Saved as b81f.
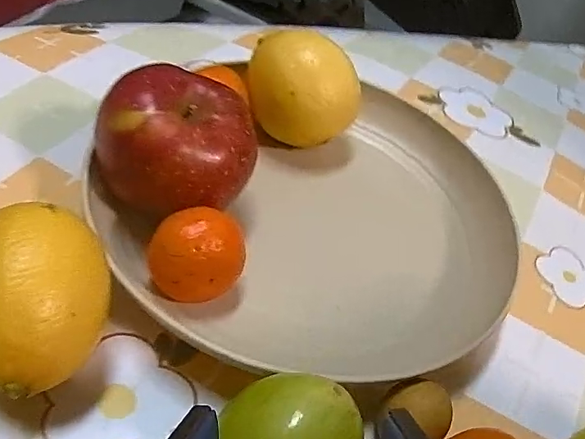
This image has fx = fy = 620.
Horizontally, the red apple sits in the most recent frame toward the left.
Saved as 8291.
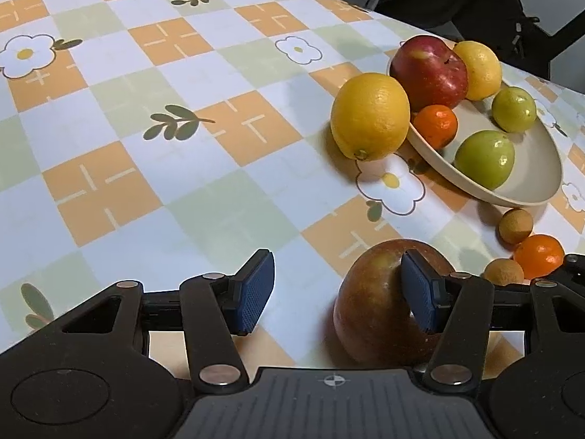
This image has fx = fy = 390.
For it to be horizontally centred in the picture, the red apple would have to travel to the left.
